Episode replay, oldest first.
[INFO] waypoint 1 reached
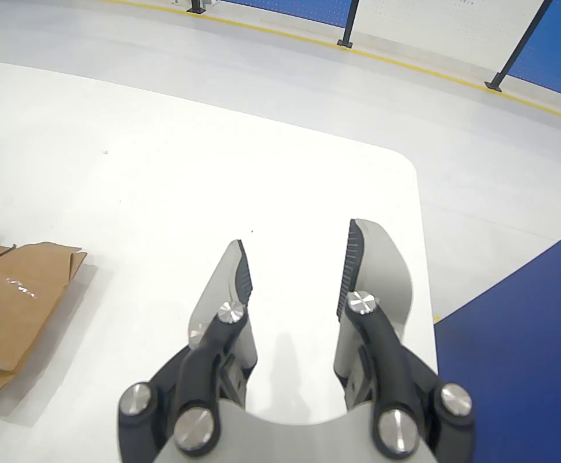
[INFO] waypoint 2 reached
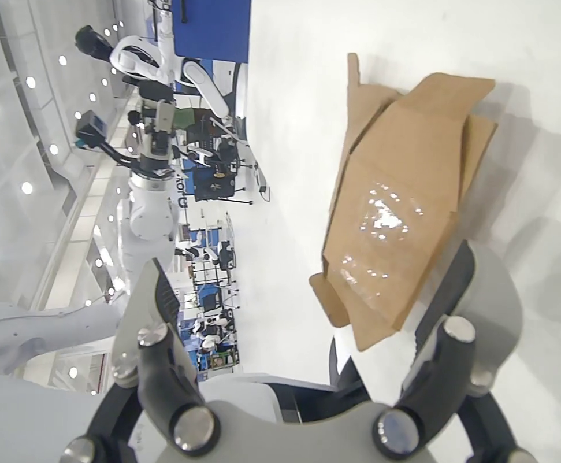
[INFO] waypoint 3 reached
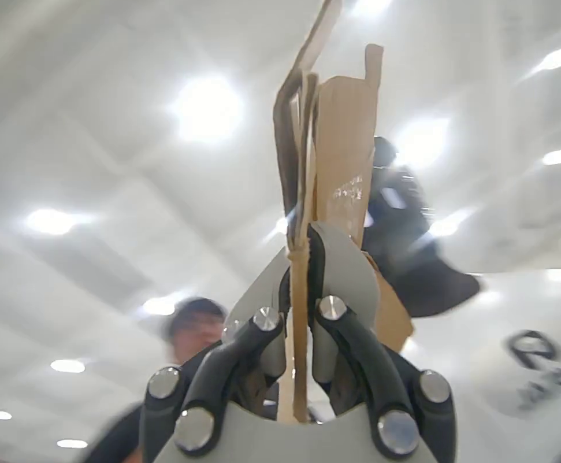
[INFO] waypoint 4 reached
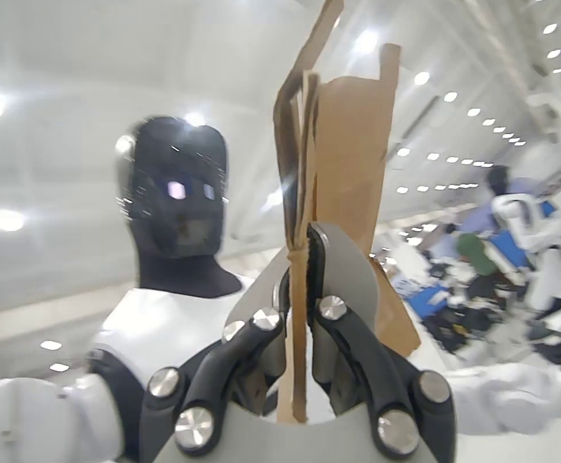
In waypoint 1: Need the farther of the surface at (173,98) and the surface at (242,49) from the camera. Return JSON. {"value": "surface at (242,49)"}
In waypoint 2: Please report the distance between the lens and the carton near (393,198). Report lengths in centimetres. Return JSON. {"value_cm": 15}
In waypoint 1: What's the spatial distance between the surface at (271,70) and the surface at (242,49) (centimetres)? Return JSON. {"value_cm": 41}
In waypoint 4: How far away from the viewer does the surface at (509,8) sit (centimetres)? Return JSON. {"value_cm": 465}
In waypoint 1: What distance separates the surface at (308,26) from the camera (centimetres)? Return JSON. {"value_cm": 270}
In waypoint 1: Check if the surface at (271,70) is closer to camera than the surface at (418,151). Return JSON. {"value": false}
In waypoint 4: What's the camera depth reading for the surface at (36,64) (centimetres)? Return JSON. {"value_cm": 282}
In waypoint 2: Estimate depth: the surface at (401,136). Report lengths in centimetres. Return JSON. {"value_cm": 14}
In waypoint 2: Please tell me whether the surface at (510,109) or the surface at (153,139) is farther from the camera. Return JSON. {"value": "surface at (153,139)"}
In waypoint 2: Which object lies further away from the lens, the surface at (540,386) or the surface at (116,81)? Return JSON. {"value": "surface at (116,81)"}
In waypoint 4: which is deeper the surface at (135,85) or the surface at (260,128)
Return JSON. {"value": "surface at (260,128)"}
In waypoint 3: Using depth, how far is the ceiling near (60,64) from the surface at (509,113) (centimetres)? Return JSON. {"value_cm": 573}
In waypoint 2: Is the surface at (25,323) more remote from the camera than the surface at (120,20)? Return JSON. {"value": false}
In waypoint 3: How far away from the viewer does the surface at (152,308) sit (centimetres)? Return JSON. {"value_cm": 405}
